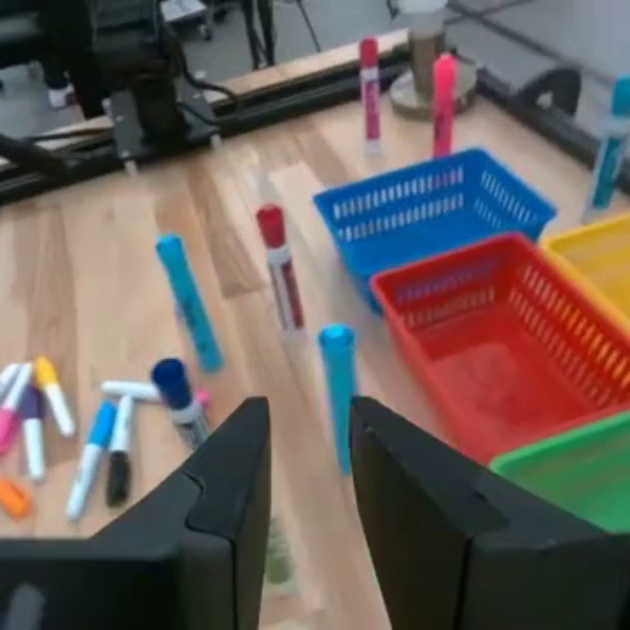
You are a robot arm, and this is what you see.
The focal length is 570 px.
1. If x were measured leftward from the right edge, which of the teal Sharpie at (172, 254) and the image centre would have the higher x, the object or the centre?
The object.
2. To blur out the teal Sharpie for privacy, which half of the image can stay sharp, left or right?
Right.
